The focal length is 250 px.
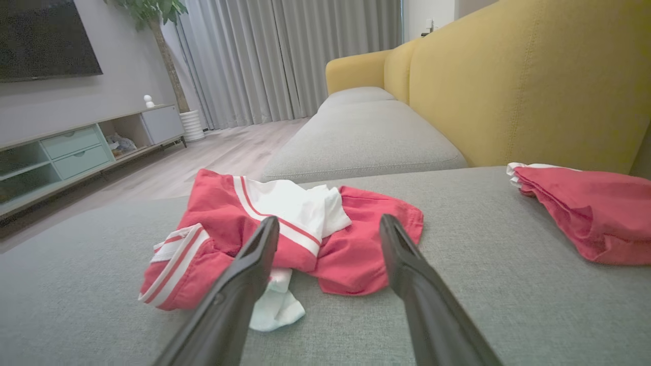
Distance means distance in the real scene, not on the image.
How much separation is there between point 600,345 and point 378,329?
147mm

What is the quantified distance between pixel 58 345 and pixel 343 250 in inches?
10.84

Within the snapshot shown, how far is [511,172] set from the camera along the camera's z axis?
1.075ft

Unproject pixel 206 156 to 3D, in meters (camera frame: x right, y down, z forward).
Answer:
(-1.157, -0.459, 2.420)

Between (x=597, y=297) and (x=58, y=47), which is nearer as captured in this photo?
(x=597, y=297)

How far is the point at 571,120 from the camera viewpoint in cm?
48.3

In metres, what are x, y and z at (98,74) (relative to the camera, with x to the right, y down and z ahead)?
(-2.095, -1.193, 2.212)

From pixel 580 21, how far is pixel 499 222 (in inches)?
17.97

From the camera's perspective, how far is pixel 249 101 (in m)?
3.69

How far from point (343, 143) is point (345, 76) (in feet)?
7.56

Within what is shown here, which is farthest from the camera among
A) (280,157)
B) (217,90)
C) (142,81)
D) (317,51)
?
(217,90)

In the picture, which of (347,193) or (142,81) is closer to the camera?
(347,193)

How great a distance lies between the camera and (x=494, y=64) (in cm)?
54.5

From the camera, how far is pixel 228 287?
0.07m

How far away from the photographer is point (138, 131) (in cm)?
241.9

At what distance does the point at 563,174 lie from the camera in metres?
0.27

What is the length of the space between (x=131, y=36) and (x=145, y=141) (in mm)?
1290

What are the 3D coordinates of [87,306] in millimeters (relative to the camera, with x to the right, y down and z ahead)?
(-248, 108, 249)

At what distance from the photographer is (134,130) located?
241.8 centimetres

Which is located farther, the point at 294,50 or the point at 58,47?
the point at 294,50

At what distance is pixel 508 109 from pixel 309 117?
3.33 metres

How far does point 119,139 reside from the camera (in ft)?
7.58

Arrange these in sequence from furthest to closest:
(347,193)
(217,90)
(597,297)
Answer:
(217,90), (347,193), (597,297)
